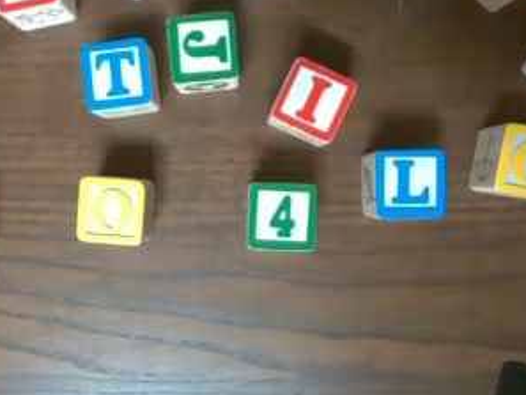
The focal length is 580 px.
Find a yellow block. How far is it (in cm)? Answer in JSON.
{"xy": [112, 218], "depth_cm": 26.5}
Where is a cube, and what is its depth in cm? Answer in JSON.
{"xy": [521, 158], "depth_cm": 25.1}
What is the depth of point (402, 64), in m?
0.282
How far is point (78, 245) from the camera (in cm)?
29.8
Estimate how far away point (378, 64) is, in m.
0.283
